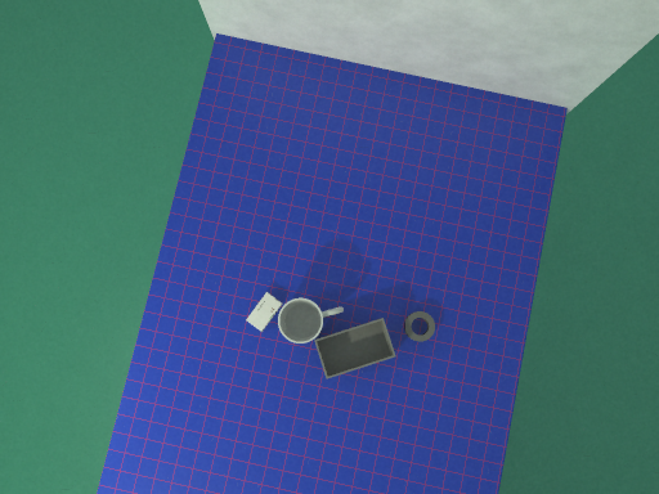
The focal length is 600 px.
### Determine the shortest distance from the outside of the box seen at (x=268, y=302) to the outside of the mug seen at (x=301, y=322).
12 millimeters.

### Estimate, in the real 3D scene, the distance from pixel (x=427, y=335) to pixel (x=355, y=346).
133 millimeters.

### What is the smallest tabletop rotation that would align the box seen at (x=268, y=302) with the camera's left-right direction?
54°.

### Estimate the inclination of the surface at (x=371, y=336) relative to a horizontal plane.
0°.

